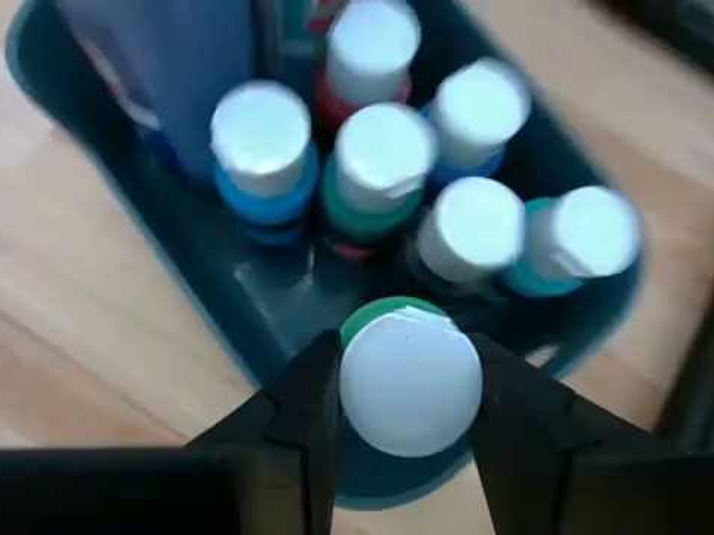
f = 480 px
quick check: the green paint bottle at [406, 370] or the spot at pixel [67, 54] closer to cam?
green paint bottle at [406, 370]

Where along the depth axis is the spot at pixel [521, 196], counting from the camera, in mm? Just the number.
196

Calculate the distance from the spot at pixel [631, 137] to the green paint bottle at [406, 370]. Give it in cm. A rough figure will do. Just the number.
25

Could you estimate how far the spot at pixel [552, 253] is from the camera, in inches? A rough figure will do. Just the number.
6

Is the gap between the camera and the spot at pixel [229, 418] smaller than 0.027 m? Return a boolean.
False

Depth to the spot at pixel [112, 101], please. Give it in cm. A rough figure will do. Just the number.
20

